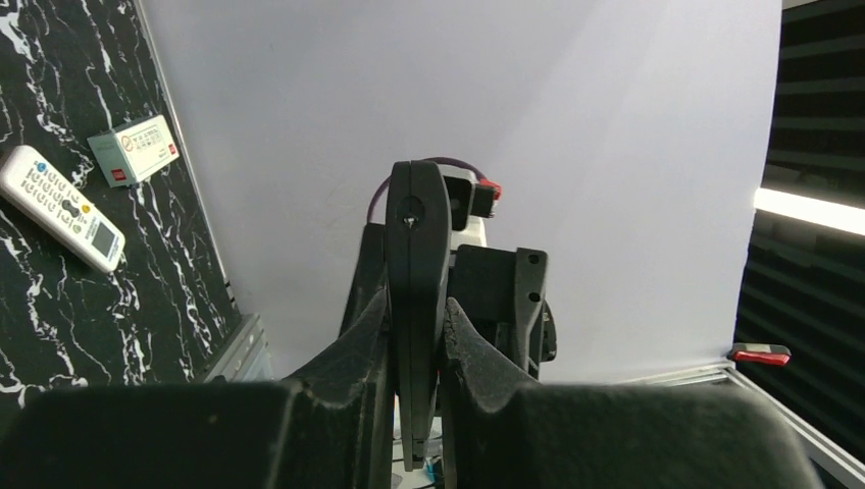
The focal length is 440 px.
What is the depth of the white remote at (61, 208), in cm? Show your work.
Physical size ≈ 4.7 cm
Edge pixels: (43, 228), (79, 190)
Size in pixels = sqrt((79 - 43)^2 + (228 - 190)^2) = 52 px
Depth = focal length * physical size / size in pixels = 440 * 4.7 / 52 = 39.8 cm
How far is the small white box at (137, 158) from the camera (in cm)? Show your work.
Physical size ≈ 6.0 cm
Edge pixels: (124, 125), (145, 178)
Size in pixels = sqrt((145 - 124)^2 + (178 - 125)^2) = 57 px
Depth = focal length * physical size / size in pixels = 440 * 6.0 / 57 = 46.3 cm
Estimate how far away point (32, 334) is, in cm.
35.9
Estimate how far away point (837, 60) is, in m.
1.971
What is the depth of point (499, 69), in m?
0.705
